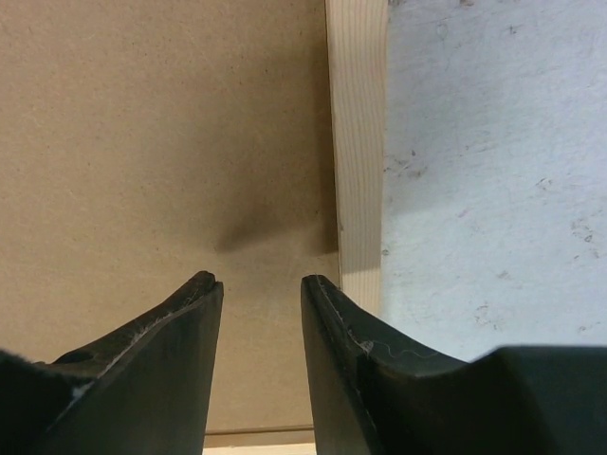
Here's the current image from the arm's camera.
What's the camera depth reading for the spot at (331, 328)?
Answer:
about 9.1 cm
Find the distance between the spot at (294, 332) and the spot at (520, 294).
Answer:
about 10.5 cm
From where this photo was taken, how far away is the spot at (131, 283)?
Answer:
about 16.9 cm
Along the viewing direction, how far away is the spot at (520, 294)?
Answer:
about 19.7 cm
Quick check: how far is the spot at (131, 283) from the spot at (283, 61)?
Answer:
about 11.0 cm
At what distance from the camera does the spot at (593, 94) appear?
Answer:
about 14.3 cm
For this image, determine the depth of the spot at (283, 61).
Answer:
about 12.2 cm
Need depth of the spot at (187, 411) from the camera.
Answer:
about 9.1 cm
